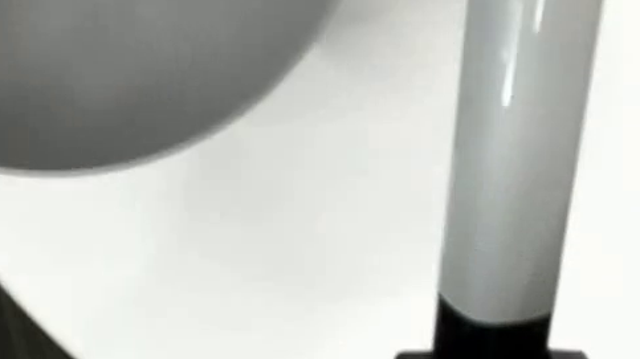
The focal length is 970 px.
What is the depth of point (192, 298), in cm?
38.1
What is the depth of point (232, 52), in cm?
27.8
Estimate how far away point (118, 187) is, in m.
0.356
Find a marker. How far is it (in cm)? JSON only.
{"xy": [538, 70], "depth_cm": 14.1}
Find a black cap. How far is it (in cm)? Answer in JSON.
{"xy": [492, 351], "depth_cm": 15.9}
